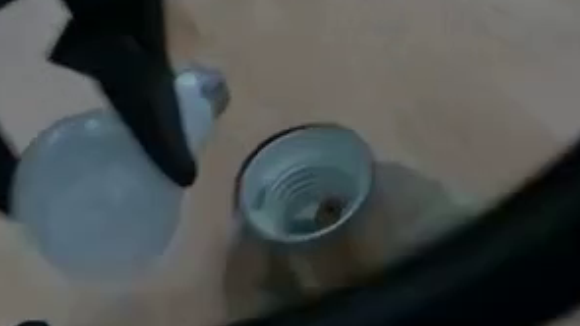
> Guess how far pixel (x=69, y=238) is from the lens. Give it in centimeters.
About 21.5 cm.
> How far is the bulb near (x=101, y=193) located from pixel (x=160, y=163), in centimeters?
About 2.3 cm.
> Which one is more in the foreground, the bulb near (x=101, y=193) or pixel (x=451, y=154)?
The bulb near (x=101, y=193).
> What's the as-the-crow-flies distance from pixel (x=52, y=289) to pixel (x=274, y=301), in centimeters?
About 11.3 cm.
> So how far away from us is pixel (x=59, y=230) in this picture, in centimeters?
About 21.5 cm.
> Please tell me the depth of pixel (x=160, y=163) as seen from the camera. Give it in centimeters.
About 21.6 cm.
